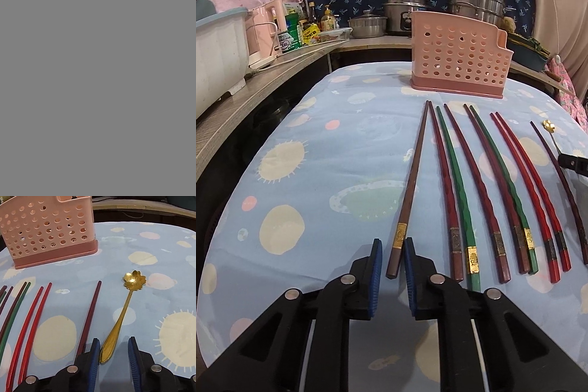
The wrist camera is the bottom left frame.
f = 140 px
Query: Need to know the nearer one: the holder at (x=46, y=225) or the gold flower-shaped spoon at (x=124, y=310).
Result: gold flower-shaped spoon
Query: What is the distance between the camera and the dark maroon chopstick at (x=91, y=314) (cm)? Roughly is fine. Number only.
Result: 15
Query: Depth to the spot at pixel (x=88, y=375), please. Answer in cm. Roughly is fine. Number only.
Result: 7
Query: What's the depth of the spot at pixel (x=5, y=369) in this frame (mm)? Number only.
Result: 116
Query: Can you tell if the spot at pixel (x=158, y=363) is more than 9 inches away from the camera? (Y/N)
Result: N
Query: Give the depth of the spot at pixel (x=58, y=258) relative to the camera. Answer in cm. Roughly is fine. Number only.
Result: 25
